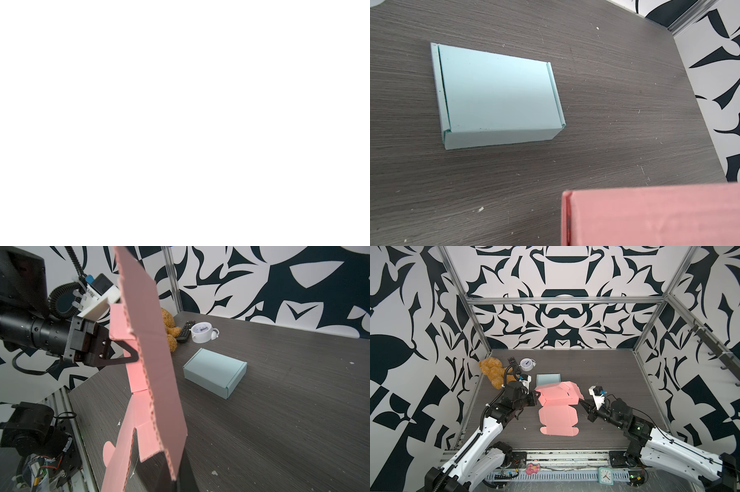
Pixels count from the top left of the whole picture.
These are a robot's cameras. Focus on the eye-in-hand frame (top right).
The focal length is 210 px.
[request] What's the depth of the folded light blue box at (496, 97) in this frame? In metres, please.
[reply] It's roughly 0.253 m from the lens.
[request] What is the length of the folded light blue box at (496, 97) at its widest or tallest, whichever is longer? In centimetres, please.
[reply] I'd say 15.5 cm.
